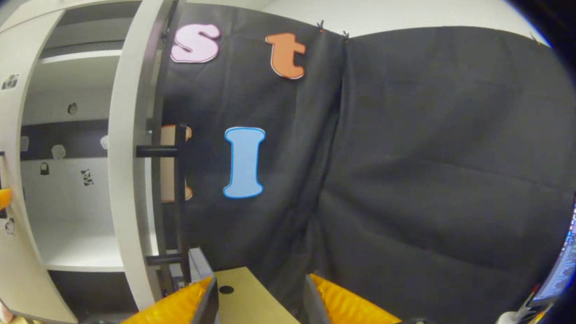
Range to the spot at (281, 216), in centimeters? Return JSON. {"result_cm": 90.0}
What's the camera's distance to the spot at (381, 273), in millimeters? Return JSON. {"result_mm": 696}
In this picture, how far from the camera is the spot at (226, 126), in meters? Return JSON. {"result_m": 0.779}
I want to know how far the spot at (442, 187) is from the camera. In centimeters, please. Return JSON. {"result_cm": 60.3}
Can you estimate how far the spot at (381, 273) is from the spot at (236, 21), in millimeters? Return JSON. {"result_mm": 1272}
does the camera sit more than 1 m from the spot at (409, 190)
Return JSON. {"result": false}
